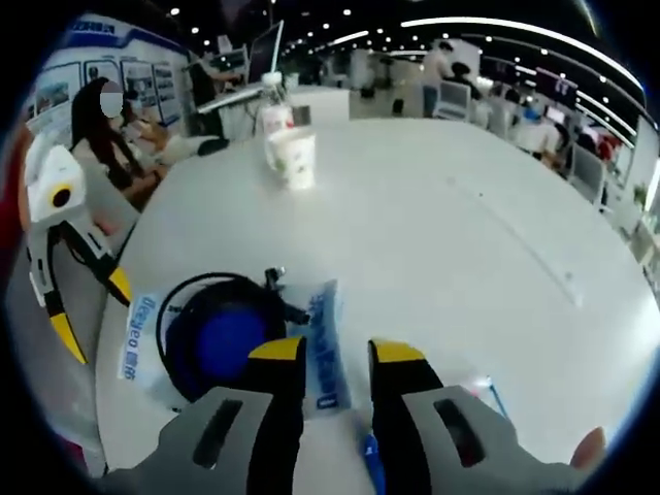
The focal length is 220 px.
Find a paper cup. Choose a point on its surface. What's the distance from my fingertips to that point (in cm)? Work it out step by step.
Where the fingertips would meet: pixel (352, 332), depth ≈ 12.8 cm
Paper cup: pixel (292, 146), depth ≈ 26.3 cm
Forward = object depth − fingertip depth = 26.3 − 12.8 = 13.5 cm
Right of the fingertips ≈ -6.6 cm
Down from the fingertips ≈ -18.2 cm
Total distance = √(forward² + right² + down²) = √(13.5² + (-6.6)² + (-18.2)²) = 23.6 cm
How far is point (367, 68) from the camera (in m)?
3.50
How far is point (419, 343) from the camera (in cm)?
14.8
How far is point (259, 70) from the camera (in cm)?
58.4
